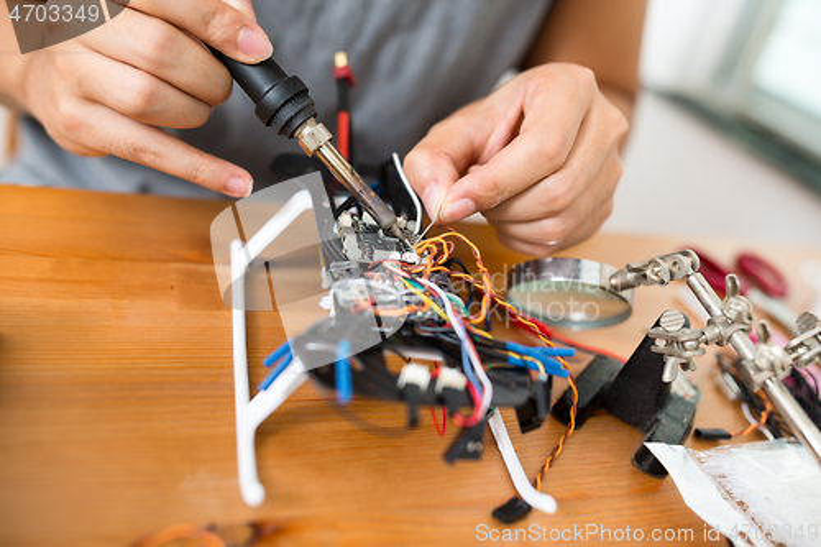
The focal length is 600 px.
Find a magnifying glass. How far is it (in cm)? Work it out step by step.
Location: (568, 293)
Edges: (508, 281), (631, 304)
Size in pixels = sqrt((631 - 508)**2 + (304 - 281)**2) = 125 px
Real size ~ 6.3 cm
Distance from the camera = focal length * real size / size in pixels = 600 * 6.3 / 125 = 30.2 cm
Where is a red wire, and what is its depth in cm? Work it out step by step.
Location: (565, 339)
Edges: (514, 317), (624, 360)
Size in pixels = sqrt((624 - 514)**2 + (360 - 317)**2) = 118 px
Real size ~ 5.8 cm
Distance from the camera = focal length * real size / size in pixels = 600 * 5.8 / 118 = 29.5 cm
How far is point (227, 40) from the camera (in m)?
0.226
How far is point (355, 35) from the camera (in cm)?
36.1
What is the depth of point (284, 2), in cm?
33.8
